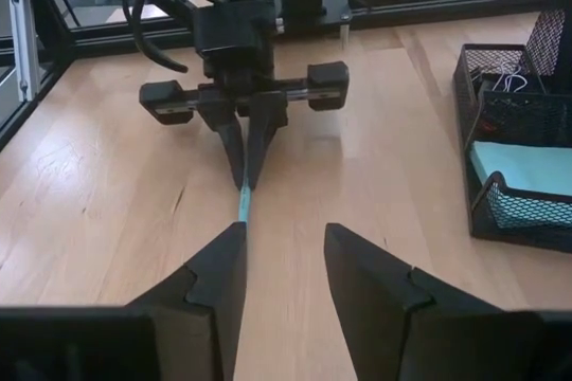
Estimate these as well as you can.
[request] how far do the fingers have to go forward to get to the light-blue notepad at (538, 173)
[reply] Roughly 140 mm.
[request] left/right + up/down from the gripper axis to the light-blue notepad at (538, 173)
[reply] Move the gripper 196 mm right and 20 mm down.
